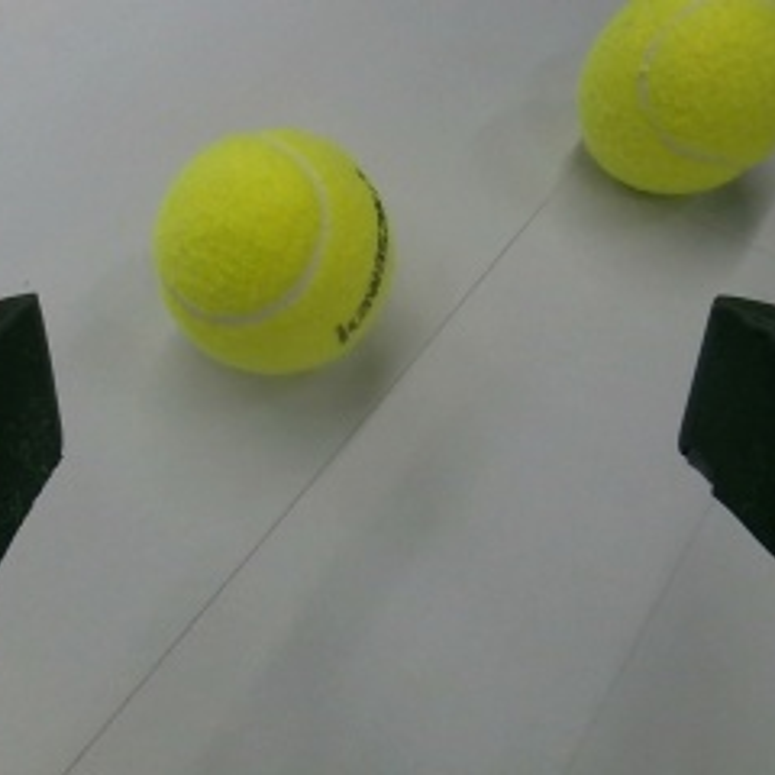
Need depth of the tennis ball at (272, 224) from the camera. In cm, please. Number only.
16.5

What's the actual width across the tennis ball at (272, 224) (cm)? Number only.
5.9

